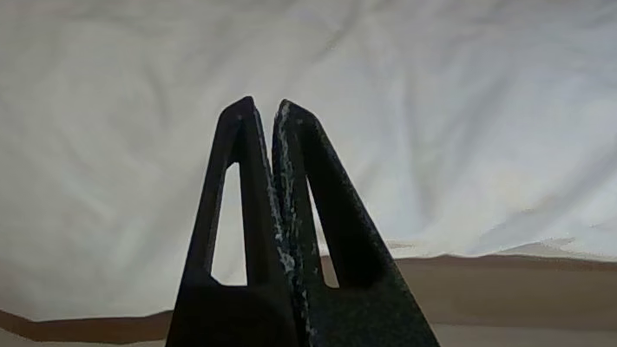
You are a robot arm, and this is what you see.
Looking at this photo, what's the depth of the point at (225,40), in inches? 20.6 inches
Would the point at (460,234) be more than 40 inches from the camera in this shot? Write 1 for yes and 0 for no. 0
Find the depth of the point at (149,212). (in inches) 21.8 inches
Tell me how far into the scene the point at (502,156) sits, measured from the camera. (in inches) 21.0 inches
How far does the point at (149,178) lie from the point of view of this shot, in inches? 21.2 inches
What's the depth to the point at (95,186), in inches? 21.5 inches
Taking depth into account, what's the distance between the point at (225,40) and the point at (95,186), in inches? 7.7 inches
